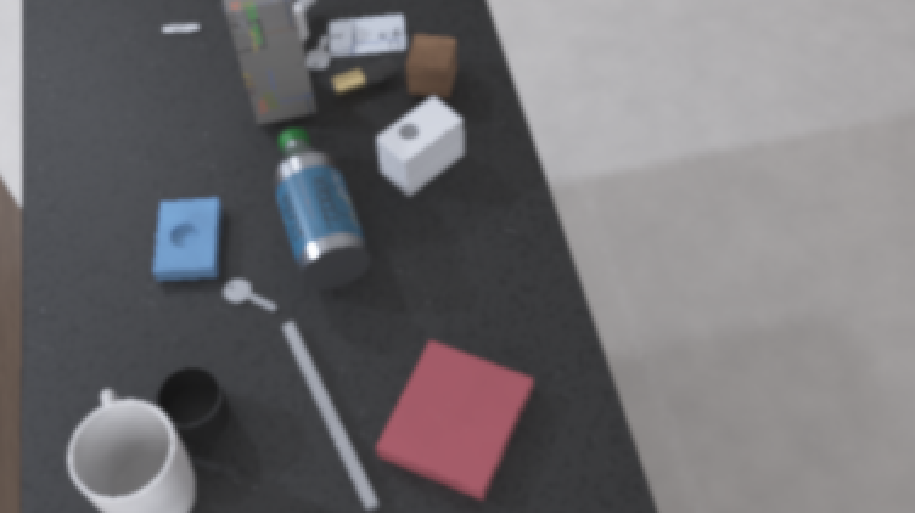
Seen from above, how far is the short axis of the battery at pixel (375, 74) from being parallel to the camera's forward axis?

25 deg.

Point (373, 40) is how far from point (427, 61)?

11 cm.

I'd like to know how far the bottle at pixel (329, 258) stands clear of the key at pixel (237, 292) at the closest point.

4 cm.

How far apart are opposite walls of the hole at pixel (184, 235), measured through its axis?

3 cm.

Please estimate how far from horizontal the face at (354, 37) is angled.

0 deg.

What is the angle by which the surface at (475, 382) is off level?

0 deg.

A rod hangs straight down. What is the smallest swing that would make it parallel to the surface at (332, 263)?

1 deg.

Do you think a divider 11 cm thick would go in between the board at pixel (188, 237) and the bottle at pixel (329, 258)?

No.

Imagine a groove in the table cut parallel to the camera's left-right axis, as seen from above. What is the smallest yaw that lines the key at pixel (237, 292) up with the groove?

28 deg.

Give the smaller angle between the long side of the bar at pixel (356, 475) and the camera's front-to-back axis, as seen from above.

24 deg.

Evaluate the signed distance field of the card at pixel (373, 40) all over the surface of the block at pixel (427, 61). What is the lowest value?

3 cm.

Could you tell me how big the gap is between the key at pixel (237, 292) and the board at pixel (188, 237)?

2 cm.

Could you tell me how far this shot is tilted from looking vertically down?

33 deg.

